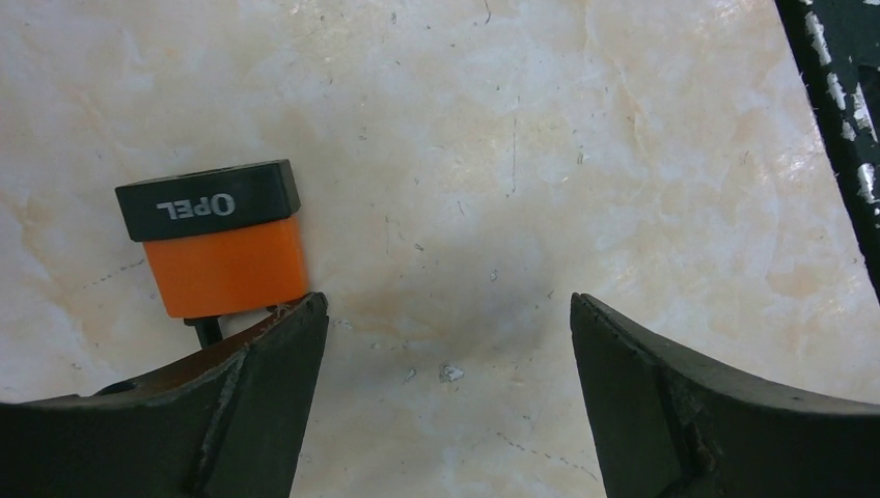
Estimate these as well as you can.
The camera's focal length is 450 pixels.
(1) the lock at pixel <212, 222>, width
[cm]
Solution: 4.3
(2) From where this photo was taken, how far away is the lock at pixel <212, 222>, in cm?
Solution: 12.4
